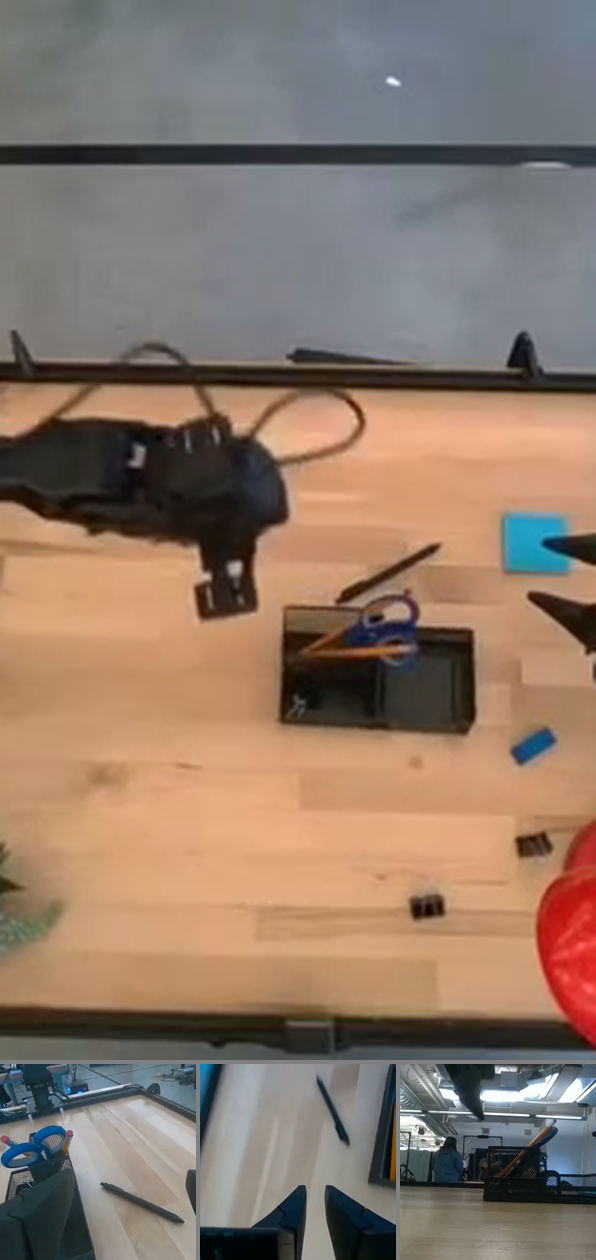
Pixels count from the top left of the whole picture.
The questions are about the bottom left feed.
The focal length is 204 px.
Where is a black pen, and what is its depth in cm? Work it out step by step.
Position in the image: (142, 1203)
Edge pixels: (100, 1183), (184, 1222)
Span in pixels = sqrt((184 - 100)**2 + (1222 - 1183)**2) = 93 px
Actual span ~ 14.8 cm
Depth = focal length * actual span / span in pixels = 204 * 14.8 / 93 = 32.5 cm
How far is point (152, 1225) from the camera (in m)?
0.274
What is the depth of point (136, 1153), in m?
0.438
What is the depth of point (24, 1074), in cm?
62.0
